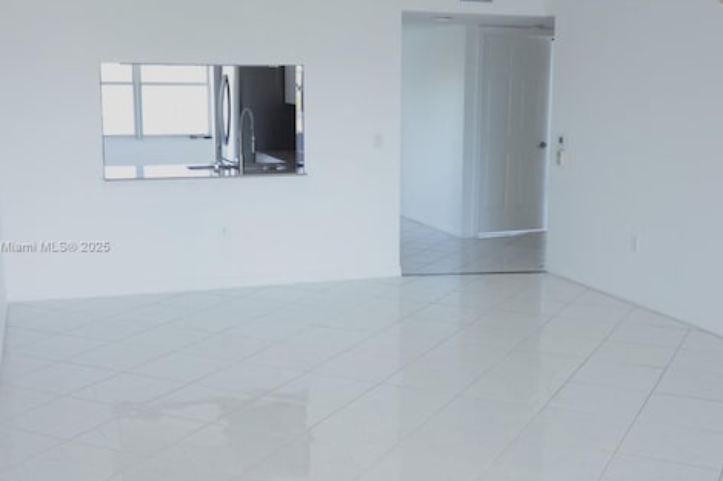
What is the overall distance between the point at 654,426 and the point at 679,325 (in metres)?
1.88

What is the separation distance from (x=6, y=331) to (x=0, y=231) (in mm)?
830

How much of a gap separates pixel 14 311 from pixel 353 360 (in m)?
2.49

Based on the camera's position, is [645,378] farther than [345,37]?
No

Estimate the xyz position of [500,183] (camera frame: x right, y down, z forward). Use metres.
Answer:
(1.40, -0.57, 8.86)

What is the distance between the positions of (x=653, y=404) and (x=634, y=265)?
2161 mm

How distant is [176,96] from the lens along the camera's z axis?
6.35 meters

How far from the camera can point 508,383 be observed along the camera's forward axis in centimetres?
447

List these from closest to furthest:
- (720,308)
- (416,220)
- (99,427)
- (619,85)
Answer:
(99,427) < (720,308) < (619,85) < (416,220)

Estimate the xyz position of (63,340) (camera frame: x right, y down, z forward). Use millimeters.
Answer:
(-1728, 582, 5254)

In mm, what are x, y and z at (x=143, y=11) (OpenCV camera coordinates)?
(-1485, -1567, 6170)

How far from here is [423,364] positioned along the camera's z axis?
477 centimetres

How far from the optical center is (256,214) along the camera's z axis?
21.9 feet

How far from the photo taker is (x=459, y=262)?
762 cm

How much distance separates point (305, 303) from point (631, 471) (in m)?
3.13

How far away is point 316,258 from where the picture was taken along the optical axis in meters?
6.84

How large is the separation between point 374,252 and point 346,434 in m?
3.26

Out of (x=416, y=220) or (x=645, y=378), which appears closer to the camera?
(x=645, y=378)

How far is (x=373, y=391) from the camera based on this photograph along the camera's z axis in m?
4.37

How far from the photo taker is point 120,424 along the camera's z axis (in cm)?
396

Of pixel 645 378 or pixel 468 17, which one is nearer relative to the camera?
pixel 645 378

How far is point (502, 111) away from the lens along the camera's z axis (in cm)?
871

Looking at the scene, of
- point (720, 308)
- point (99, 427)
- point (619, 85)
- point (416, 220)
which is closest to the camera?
point (99, 427)
